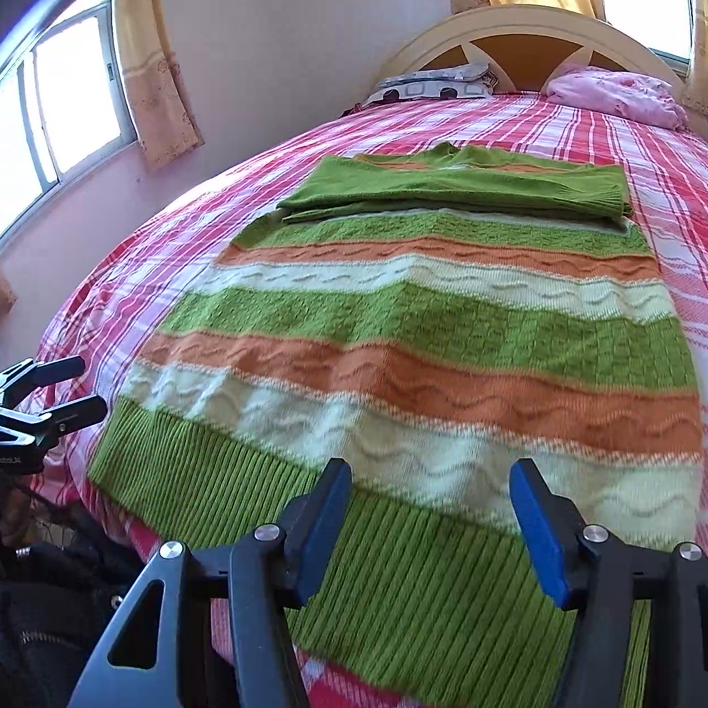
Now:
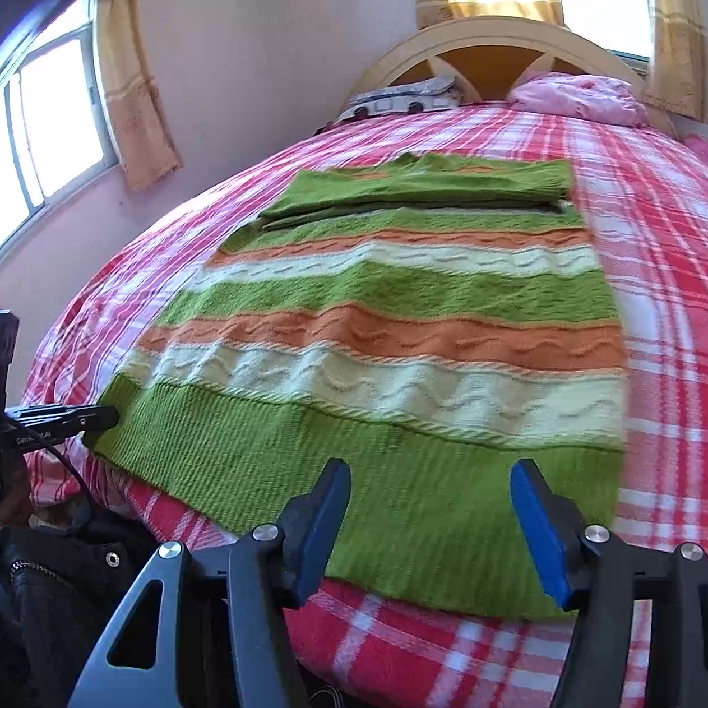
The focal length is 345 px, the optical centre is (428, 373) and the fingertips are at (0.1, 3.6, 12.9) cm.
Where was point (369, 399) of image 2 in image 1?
[411, 474]
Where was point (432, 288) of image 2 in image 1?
[488, 326]
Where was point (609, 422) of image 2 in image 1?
[682, 524]
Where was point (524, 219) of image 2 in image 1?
[584, 237]
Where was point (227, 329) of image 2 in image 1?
[236, 355]
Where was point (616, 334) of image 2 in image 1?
[695, 408]
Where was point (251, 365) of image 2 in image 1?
[265, 408]
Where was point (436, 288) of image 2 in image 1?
[493, 326]
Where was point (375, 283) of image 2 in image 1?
[418, 315]
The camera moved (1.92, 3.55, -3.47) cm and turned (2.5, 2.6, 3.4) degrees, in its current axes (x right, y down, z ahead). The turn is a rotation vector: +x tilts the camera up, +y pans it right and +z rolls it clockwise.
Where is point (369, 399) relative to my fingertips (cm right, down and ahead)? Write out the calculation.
Match in image 1: (411, 474)
Lens distortion: small
With the camera's turn undone = (411, 474) rotated by (-2.5, -2.6, -3.4) degrees = (402, 492)
Shift in y = 492 - 399 = 93 px
Pixels from centre = 492 - 373 = 119 px
Depth = (focal length × move down - pixels from centre × move ahead) / shift = (345 × 3.55 - 119 × (-3.47)) / 93 = (1224.75 - (-412.93)) / 93 = 1637.68 / 93 = 17.6 cm
Right of the camera = (x - centre x) × depth / focal length = (369 - 428) × 17.6 / 345 = -3.0 cm
Down from the camera = (y - centre y) × depth / focal length = (399 - 373) × 17.6 / 345 = 1.3 cm
Offset = (right, down, depth) - fingertips = (-3.0, 1.3, 17.6) - (0.1, 3.6, 12.9) = (-3.1, -2.3, 4.7) cm
Between the fingers? no
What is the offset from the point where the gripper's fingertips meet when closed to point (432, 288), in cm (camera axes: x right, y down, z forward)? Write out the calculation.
Match in image 1: (488, 326)
Lens distortion: small
With the camera's turn undone = (488, 326) rotated by (-2.5, -2.6, -3.4) degrees = (469, 339)
Shift in y = 339 - 288 = 51 px
Pixels from centre = 339 - 373 = -34 px
Depth = (focal length × move down - pixels from centre × move ahead) / shift = (345 × 3.55 - (-34) × (-3.47)) / 51 = (1224.75 - 117.98) / 51 = 1106.77 / 51 = 21.7 cm
Right of the camera ≈ 0.2 cm
Down from the camera ≈ -5.5 cm
Offset = (right, down, depth) - fingertips = (0.2, -5.5, 21.7) - (0.1, 3.6, 12.9) = (0.1, -9.1, 8.8) cm
Between the fingers? no
